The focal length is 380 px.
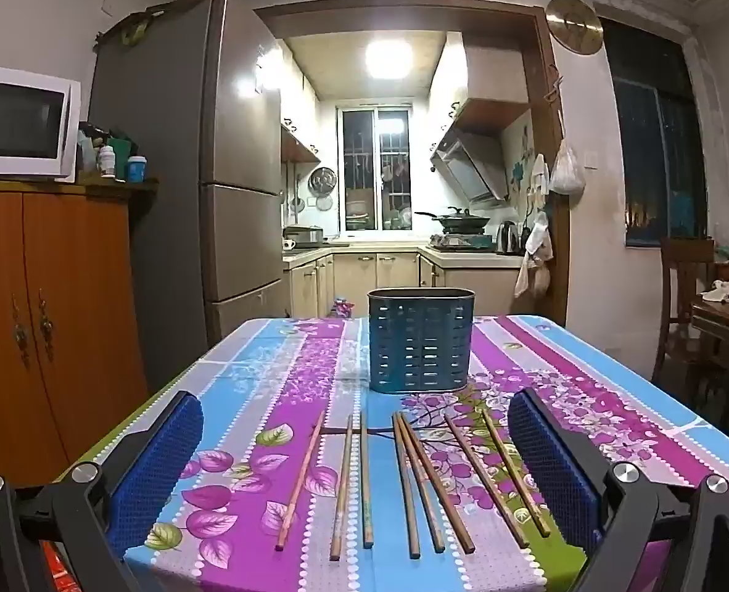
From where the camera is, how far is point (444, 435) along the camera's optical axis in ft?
1.354

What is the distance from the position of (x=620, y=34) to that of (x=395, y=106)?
251.1 centimetres

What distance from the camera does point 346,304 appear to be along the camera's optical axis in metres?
3.318

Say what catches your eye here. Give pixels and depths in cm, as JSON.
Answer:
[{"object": "floral tablecloth", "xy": [633, 417], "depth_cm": 39.1}, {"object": "holder", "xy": [421, 341], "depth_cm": 51.4}]

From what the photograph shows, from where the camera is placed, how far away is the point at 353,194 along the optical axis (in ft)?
12.695

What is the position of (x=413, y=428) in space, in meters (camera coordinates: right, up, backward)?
(0.059, -0.158, -0.434)

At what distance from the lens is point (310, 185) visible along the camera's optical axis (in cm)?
372.4

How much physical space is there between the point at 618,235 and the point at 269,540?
76.56 inches

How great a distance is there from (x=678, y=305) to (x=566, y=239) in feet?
2.736

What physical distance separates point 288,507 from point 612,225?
1887mm

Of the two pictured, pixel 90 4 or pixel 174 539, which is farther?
pixel 90 4

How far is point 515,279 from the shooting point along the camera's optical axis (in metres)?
1.902

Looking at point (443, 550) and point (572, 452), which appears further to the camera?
point (443, 550)

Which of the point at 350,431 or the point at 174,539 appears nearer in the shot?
the point at 174,539

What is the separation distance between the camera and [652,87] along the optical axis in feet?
4.905

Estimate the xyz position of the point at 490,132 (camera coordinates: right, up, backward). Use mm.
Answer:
(883, 1130, -2376)

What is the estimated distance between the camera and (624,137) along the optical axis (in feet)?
5.034

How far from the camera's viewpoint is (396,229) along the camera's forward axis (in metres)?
3.919
